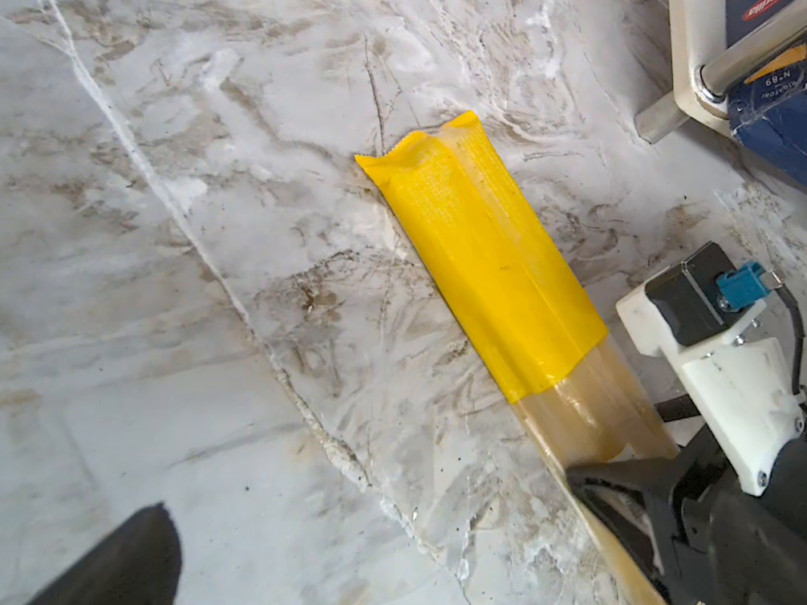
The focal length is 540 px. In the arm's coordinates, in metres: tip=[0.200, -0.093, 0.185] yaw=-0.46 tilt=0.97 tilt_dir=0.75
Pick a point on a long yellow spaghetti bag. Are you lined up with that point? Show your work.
Long yellow spaghetti bag: pixel (514, 294)
Where the gripper would land if it went straight down: (267, 499)
Gap right in the picture ≈ 0.113 m
Gap up in the picture ≈ 0.094 m
Picture right, in the arm's axes = (cos(yaw), sin(yaw)) = (cos(-0.46), sin(-0.46)) = (0.896, -0.444)
Picture up, in the arm's axes = (-sin(yaw), cos(yaw)) = (0.444, 0.896)
Move = gap right × picture right + gap up × picture up = 0.113 × (0.896, -0.444) + 0.094 × (0.444, 0.896) = (0.143, 0.034) m
Goal = tip + move = (0.200, -0.093) + (0.143, 0.034) = (0.343, -0.059) m
Length of the move = √(0.143² + 0.034²) = 0.147 m
Lined up (within 0.02 m)? 0.147 ≥ 0.02, so no
